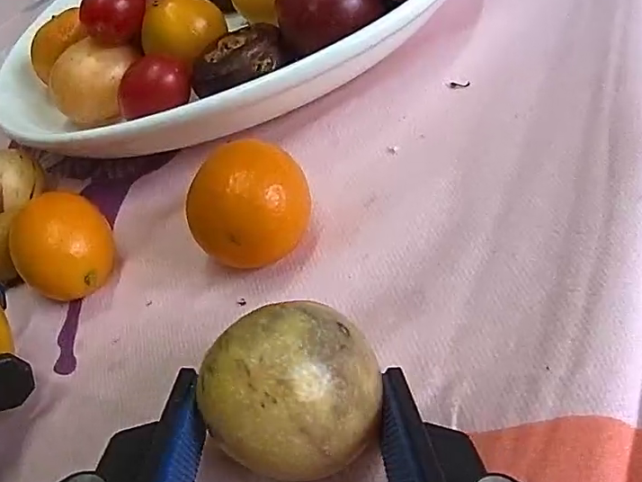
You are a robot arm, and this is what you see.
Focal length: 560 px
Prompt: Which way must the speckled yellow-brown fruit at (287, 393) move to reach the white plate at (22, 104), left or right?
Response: left

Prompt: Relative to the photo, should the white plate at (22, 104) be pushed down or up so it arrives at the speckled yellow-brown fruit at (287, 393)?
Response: down

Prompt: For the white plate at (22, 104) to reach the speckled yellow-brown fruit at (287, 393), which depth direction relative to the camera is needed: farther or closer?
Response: closer

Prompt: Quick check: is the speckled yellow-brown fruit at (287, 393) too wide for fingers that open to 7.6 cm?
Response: no

